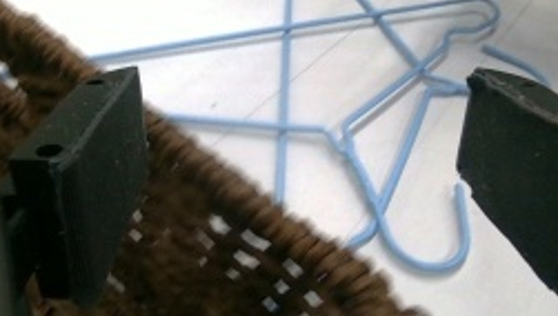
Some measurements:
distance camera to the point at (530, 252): 9 centimetres
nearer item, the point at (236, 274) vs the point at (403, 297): The point at (236, 274)
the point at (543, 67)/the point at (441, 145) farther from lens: The point at (543, 67)
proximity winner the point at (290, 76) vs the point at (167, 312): The point at (167, 312)
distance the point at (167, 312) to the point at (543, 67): 33 centimetres
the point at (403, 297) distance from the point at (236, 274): 13 centimetres
